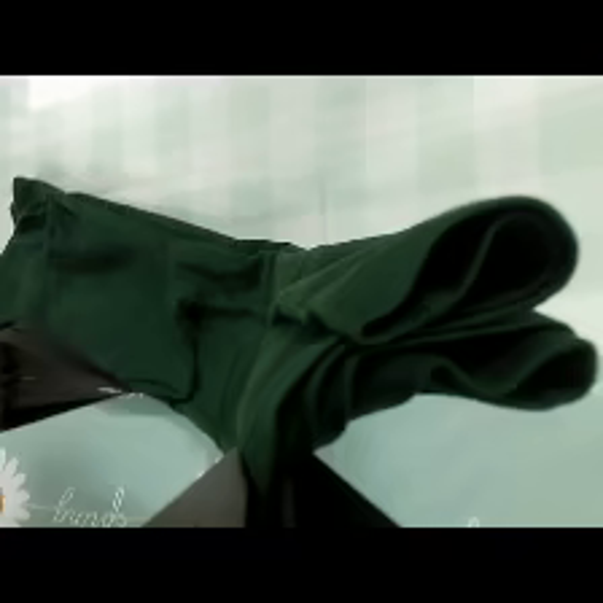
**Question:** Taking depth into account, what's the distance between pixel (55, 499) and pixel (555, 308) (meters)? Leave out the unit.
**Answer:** 0.47

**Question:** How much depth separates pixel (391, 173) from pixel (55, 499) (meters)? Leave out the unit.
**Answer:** 0.16

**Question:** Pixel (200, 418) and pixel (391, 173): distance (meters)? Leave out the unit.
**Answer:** 0.24

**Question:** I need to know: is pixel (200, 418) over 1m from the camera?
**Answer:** no

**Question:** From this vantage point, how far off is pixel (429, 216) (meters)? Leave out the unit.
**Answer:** 0.42

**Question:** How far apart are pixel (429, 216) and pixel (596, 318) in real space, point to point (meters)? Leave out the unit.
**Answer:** 0.12

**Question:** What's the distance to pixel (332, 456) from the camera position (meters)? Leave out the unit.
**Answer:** 0.46

